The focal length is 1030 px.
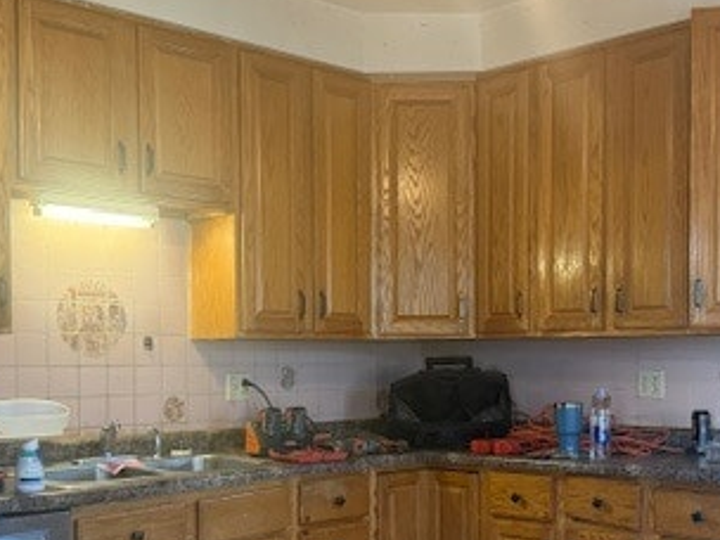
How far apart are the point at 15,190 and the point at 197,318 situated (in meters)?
0.91

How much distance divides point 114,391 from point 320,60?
1.49 metres

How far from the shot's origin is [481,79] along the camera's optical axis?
14.0ft

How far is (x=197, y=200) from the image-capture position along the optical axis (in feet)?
12.0

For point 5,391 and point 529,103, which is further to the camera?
point 529,103

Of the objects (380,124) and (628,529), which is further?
(380,124)

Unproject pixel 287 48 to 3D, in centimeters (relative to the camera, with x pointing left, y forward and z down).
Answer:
(27, 398, -82)

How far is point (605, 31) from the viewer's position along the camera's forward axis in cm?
383

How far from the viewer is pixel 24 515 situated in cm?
279

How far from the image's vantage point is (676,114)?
141 inches

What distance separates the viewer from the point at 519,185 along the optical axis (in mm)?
4100

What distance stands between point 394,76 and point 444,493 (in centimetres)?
168

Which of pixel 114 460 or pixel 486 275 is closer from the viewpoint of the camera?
pixel 114 460

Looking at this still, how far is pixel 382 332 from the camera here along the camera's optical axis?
13.6ft

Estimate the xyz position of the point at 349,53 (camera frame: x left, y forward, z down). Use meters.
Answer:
(0.04, 4.19, -0.84)

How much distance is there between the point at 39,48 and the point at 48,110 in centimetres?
19

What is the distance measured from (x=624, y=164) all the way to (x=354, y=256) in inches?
42.9

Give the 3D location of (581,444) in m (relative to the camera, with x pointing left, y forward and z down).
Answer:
(-0.85, 3.88, 0.66)

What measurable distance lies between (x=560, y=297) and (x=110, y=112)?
1.74m

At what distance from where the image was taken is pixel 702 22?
3.45 m

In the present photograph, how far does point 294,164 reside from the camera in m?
3.99
